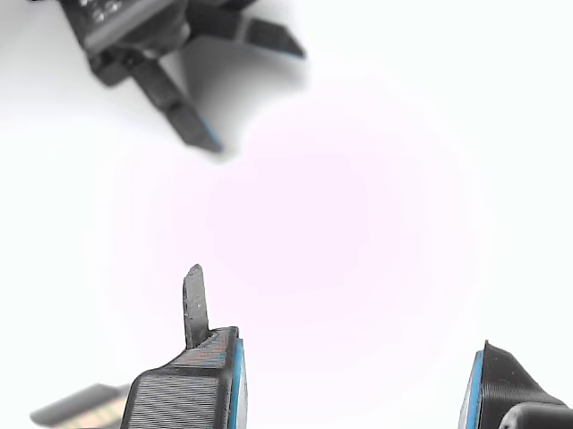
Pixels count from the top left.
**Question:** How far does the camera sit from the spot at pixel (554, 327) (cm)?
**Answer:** The depth is 31.3 centimeters.

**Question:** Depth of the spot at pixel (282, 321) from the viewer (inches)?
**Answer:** It's roughly 14.0 inches from the lens.

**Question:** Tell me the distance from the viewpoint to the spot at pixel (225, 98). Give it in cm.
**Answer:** Close to 41.7 centimeters.

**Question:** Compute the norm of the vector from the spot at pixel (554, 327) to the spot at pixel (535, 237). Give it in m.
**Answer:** 0.055 meters

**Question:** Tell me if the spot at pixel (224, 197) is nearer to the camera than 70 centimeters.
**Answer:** Yes.

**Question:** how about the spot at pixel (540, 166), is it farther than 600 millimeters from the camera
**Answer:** No.

